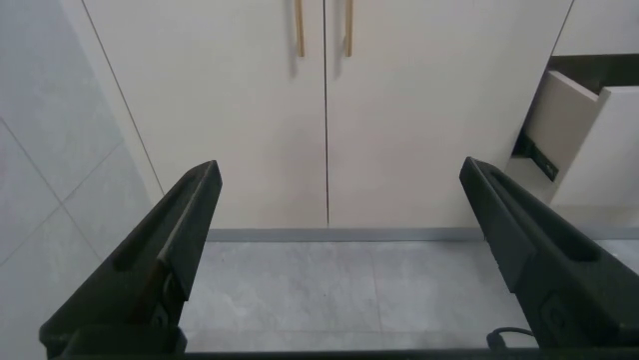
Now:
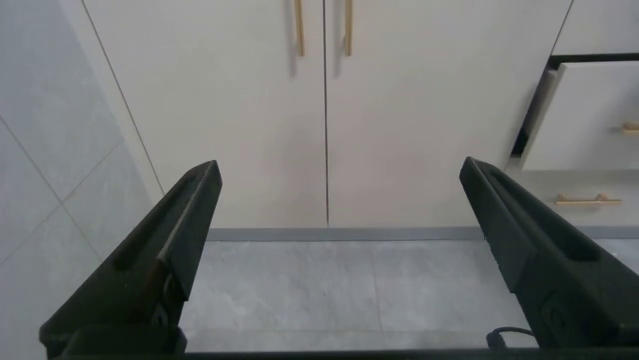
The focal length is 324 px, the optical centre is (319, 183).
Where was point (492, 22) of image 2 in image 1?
[493, 22]
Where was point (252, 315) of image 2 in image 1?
[252, 316]
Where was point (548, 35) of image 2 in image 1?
[548, 35]
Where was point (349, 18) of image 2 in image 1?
[350, 18]
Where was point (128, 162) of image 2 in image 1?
[128, 162]
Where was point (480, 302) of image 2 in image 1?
[481, 303]
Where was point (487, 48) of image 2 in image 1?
[488, 49]
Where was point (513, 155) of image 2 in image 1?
[514, 156]
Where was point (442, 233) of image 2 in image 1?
[443, 234]
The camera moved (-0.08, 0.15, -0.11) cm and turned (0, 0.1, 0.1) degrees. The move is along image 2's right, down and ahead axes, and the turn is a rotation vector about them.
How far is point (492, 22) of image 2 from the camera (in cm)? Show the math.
In image 1: (493, 22)
Lens distortion: small
Without the rotation = (493, 22) rotated by (0, -0.1, -0.1) degrees = (492, 22)
Disparity in x = 492 - 492 = 0 px, too small to triangulate
Estimated depth ≈ 51.5 cm
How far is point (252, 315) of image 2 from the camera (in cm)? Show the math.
In image 1: (252, 316)
Lens distortion: small
Without the rotation = (252, 316) rotated by (0, -0.1, -0.1) degrees = (252, 316)
Disparity in y = 316 - 315 = 1 px, too small to triangulate
Estimated depth ≈ 77.3 cm
